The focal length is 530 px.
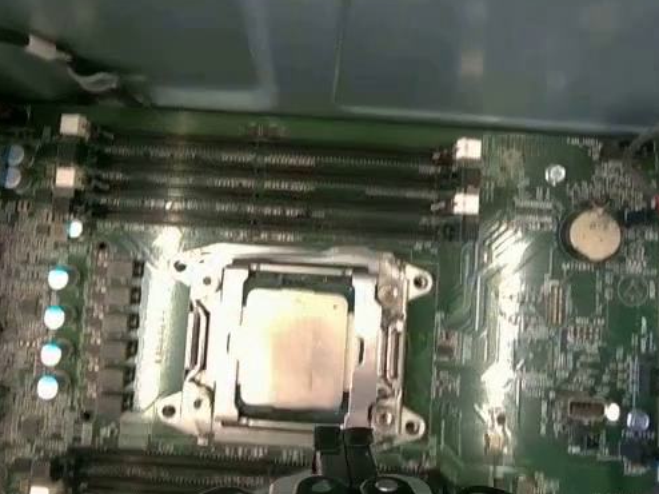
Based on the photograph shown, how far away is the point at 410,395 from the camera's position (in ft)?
0.68

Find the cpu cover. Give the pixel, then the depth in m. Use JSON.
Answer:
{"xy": [379, 337], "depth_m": 0.201}

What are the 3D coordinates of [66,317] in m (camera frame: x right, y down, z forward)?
(-0.100, 0.027, 0.196)

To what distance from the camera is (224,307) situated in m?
0.20

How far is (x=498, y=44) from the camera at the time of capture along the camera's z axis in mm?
149

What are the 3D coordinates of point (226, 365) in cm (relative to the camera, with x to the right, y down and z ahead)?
(-3.9, 4.4, 19.8)

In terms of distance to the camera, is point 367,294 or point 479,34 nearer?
point 479,34

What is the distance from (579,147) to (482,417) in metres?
0.11

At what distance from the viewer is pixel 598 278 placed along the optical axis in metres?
0.21

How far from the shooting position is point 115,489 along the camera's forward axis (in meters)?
0.20

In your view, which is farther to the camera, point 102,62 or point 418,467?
point 418,467

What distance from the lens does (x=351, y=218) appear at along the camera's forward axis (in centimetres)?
20.9

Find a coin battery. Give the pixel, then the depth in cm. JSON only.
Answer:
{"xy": [591, 235], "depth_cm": 20.8}

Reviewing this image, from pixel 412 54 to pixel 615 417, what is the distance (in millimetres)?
149

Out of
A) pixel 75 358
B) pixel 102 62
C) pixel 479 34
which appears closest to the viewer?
pixel 479 34

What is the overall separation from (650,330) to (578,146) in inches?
3.08

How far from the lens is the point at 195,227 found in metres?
0.21

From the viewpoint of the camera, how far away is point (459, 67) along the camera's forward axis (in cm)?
16.6

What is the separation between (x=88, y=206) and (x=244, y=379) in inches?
3.51
